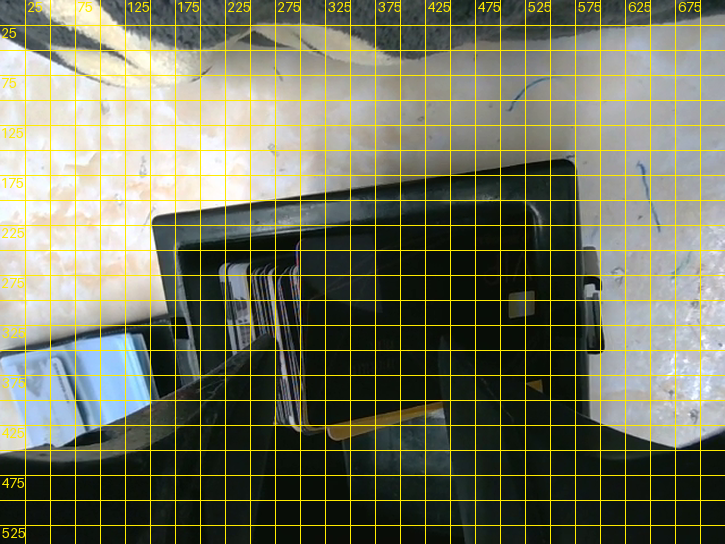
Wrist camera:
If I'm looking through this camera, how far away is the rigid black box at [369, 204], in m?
around 0.12 m

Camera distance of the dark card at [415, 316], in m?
around 0.13 m

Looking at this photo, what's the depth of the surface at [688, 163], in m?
around 0.16 m

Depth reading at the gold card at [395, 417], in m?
around 0.14 m

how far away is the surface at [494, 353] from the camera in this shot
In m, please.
around 0.13 m

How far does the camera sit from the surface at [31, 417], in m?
around 0.31 m

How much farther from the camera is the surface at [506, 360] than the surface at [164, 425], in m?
around 0.05 m

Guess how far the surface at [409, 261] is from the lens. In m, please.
around 0.13 m

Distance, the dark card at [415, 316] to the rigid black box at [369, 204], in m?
around 0.03 m

